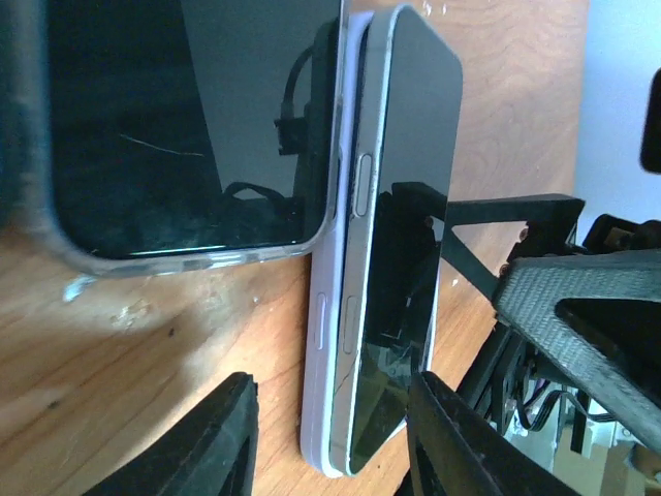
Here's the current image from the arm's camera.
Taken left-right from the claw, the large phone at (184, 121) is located 3 cm left.
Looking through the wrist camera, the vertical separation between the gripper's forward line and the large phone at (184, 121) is 6 cm up.
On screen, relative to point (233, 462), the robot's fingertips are higher.
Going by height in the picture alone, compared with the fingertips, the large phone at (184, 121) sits higher.
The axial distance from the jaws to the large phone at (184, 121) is 1 cm.
